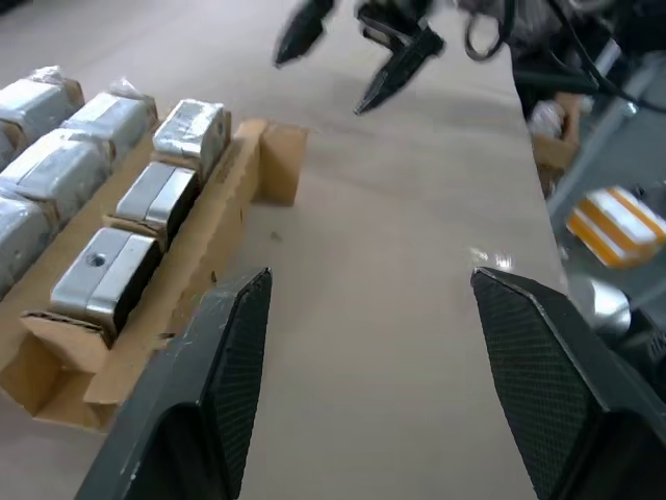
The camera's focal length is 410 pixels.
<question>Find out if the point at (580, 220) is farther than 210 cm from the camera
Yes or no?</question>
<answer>no</answer>
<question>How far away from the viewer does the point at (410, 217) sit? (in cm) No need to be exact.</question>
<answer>26 cm</answer>
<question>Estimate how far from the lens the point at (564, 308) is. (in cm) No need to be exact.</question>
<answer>7 cm</answer>
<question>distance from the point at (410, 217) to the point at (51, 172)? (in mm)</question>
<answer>192 mm</answer>
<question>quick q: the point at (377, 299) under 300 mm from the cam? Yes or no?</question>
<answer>yes</answer>
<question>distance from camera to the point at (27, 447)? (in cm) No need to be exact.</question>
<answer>14 cm</answer>
